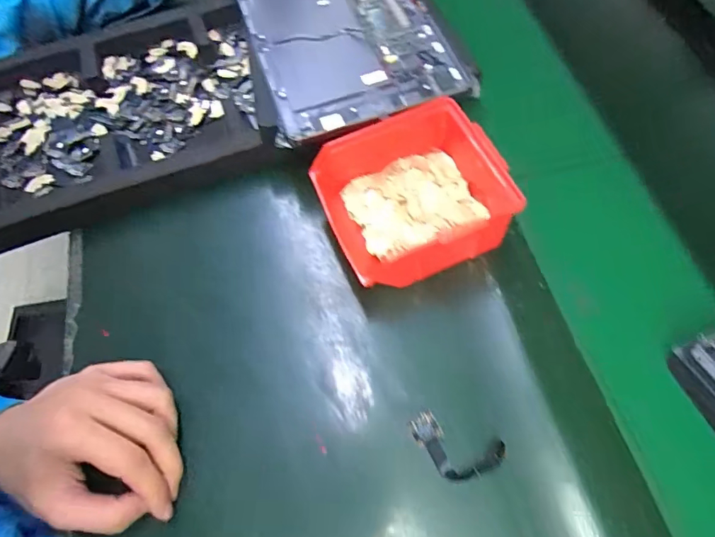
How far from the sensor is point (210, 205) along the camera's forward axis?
425mm

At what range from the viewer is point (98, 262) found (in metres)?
0.42

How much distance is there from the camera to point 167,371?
37.0 cm

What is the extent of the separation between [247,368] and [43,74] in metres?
0.40

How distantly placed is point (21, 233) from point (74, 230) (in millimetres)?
40

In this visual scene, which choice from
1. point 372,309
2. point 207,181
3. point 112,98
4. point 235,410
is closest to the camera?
point 235,410

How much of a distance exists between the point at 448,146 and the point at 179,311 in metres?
0.28

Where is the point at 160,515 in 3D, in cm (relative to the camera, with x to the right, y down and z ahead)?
(-12.7, 15.8, 29.9)

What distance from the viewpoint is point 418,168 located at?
0.41 m

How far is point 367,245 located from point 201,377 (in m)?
0.17

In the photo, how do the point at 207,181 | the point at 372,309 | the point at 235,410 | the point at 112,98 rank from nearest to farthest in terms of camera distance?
the point at 235,410 → the point at 372,309 → the point at 207,181 → the point at 112,98

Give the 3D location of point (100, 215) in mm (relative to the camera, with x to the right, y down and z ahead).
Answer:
(-230, -47, 419)

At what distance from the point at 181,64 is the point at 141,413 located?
36.5cm

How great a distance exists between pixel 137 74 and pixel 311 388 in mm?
376

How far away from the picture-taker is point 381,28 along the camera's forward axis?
446 millimetres

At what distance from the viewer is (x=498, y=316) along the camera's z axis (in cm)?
37.3

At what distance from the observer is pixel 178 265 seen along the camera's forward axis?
419mm

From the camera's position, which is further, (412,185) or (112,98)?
(112,98)

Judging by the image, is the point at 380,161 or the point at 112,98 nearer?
the point at 380,161

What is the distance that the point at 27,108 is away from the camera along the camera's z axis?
0.46 metres

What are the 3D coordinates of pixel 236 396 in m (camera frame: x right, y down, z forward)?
(-0.091, 0.095, 0.348)

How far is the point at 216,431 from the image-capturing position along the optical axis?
1.107 feet

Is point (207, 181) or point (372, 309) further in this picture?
point (207, 181)
